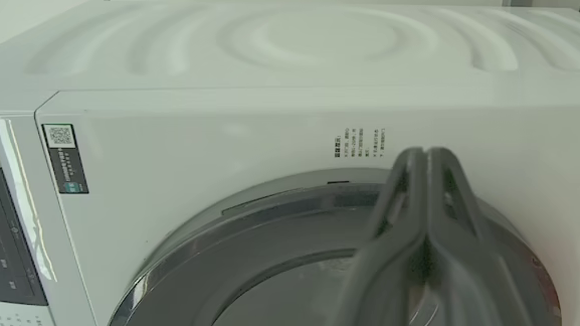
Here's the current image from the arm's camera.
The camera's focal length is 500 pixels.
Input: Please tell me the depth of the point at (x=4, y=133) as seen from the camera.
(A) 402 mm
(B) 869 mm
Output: (A) 402 mm
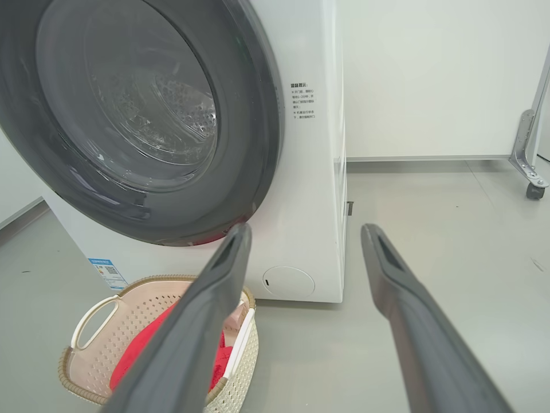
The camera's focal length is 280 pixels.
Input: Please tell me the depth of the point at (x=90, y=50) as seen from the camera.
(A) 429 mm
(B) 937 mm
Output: (A) 429 mm
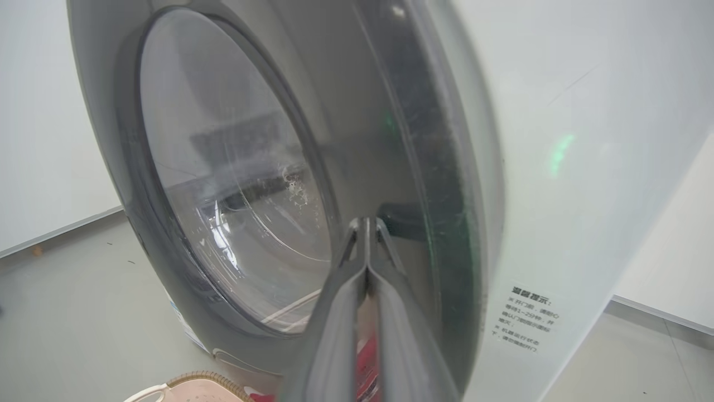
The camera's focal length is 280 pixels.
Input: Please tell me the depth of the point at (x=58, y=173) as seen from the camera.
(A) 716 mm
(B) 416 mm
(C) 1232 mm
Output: (A) 716 mm
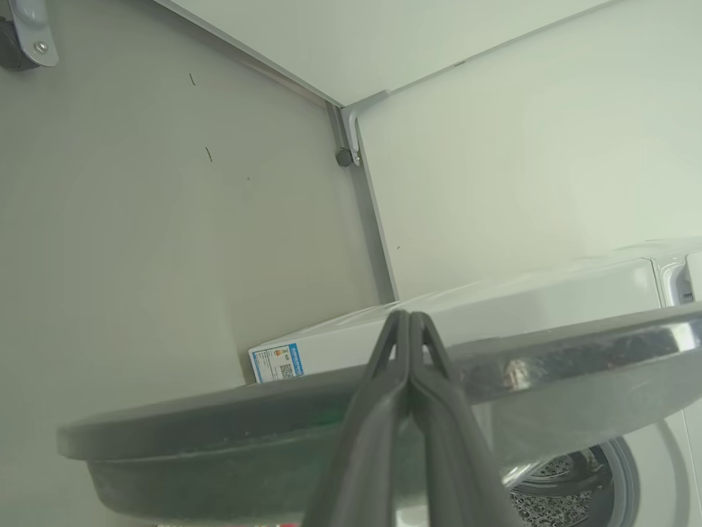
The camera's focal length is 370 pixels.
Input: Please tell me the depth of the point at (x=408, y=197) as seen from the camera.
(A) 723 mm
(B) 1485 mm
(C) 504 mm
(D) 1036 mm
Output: (D) 1036 mm
